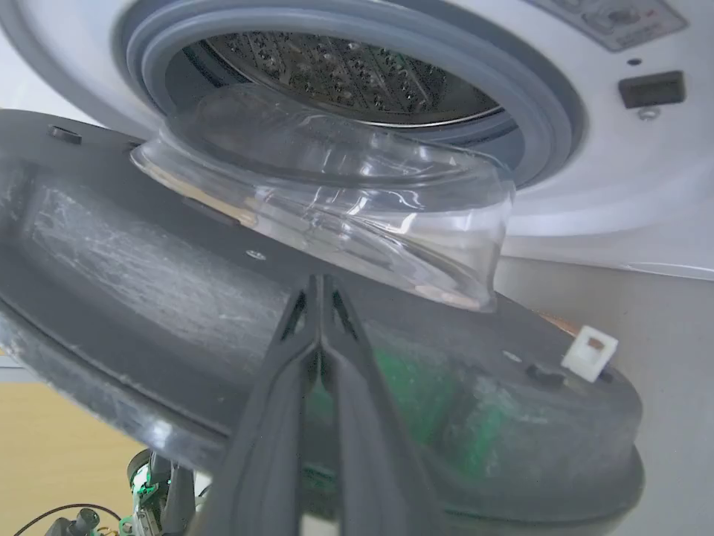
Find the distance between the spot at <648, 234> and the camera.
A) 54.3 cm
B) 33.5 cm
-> B
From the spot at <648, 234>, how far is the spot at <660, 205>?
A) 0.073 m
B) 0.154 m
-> A
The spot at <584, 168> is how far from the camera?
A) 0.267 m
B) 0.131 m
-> A
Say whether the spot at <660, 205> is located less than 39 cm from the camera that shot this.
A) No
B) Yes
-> B
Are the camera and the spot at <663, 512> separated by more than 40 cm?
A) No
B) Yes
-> B
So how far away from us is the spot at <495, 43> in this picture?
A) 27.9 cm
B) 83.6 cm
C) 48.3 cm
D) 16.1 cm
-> D
